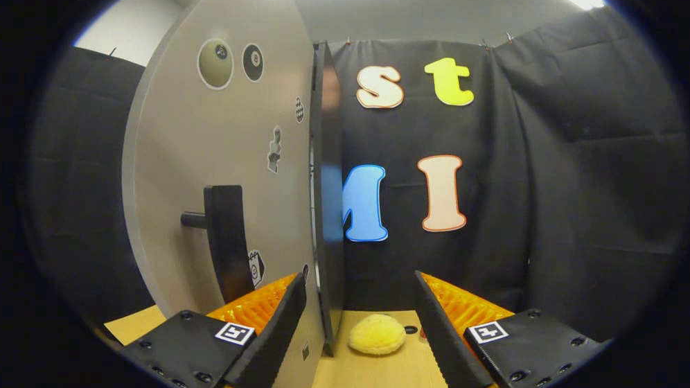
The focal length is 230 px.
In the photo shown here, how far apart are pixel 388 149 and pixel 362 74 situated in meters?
0.382

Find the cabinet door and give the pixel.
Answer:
(218, 157)

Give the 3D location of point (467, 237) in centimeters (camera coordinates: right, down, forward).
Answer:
(44.5, 18.9, 73.0)

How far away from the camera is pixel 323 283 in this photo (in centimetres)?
44.0

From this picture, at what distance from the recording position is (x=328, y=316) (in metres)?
0.452

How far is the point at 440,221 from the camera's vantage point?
0.752m

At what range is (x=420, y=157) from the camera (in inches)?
30.33

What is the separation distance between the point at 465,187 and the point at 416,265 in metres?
0.374

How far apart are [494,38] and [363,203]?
117.6 centimetres

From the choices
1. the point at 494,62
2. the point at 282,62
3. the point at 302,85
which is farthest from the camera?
the point at 494,62

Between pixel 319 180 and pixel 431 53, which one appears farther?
pixel 431 53

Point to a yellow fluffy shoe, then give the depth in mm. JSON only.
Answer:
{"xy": [376, 334], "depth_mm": 513}

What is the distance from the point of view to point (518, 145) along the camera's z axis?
660 mm

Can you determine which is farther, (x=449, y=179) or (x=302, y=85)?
(x=449, y=179)

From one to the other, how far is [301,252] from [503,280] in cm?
79.4

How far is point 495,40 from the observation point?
2.269 feet

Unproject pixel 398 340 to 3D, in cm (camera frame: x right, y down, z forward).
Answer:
(13.9, 47.4, 49.8)

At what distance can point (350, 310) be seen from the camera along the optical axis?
2.642 feet

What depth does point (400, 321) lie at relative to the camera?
679 mm
